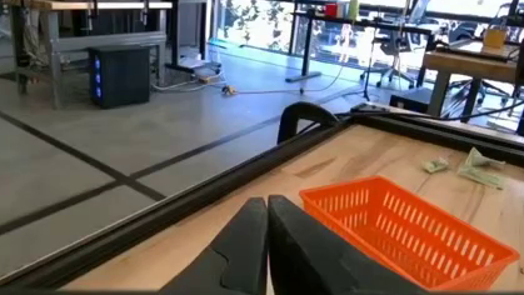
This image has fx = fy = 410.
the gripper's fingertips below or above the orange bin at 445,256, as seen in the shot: above
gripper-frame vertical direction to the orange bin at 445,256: down
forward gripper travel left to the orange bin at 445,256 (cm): 21.4
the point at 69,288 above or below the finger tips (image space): below
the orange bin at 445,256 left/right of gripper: right
